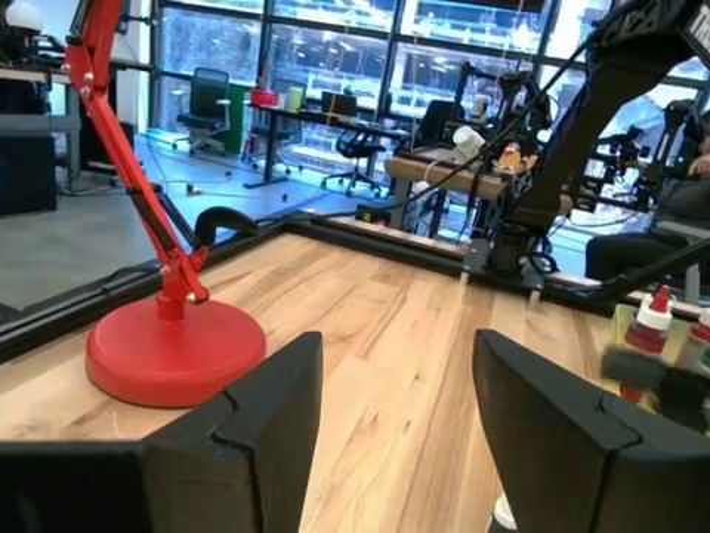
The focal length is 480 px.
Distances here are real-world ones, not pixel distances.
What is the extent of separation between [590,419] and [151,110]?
210.02 inches

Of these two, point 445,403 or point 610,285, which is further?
point 610,285

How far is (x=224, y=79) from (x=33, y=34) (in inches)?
63.73

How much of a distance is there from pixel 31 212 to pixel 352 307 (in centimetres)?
340.2

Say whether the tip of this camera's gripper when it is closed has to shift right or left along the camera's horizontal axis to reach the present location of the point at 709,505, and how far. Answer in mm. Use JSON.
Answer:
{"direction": "right", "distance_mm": 22}

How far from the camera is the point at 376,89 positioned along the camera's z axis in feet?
13.461

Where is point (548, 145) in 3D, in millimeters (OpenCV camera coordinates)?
(251, -157, 621)

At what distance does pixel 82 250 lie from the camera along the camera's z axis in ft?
8.951

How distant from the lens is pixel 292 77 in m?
4.294

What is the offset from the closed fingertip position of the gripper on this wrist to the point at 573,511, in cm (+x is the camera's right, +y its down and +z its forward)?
(2.0, 1.4, -4.4)

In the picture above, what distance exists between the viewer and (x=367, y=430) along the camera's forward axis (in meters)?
0.373

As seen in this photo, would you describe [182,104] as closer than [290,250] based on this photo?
No

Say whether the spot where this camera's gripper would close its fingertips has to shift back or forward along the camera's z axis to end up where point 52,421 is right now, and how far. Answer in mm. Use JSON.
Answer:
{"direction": "forward", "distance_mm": 216}

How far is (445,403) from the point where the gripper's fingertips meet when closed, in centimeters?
34.0

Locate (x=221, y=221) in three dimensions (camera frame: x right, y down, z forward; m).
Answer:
(-0.201, -0.068, 0.722)

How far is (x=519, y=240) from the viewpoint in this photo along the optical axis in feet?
2.359

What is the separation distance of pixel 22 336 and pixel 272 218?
1.500ft

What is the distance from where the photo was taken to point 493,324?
0.603 meters

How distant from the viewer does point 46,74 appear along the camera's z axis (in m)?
3.028

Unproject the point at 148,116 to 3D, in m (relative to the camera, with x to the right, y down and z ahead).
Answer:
(-2.042, -1.485, 4.745)

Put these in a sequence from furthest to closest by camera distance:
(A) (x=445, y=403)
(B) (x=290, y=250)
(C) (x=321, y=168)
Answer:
(C) (x=321, y=168), (B) (x=290, y=250), (A) (x=445, y=403)

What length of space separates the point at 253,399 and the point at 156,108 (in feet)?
17.385

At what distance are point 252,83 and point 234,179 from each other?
3.257ft

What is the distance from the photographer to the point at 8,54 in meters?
3.015

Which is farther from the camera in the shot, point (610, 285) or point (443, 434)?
point (610, 285)

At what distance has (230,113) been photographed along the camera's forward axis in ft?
14.862

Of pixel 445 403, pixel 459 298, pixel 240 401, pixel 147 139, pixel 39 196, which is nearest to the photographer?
pixel 240 401
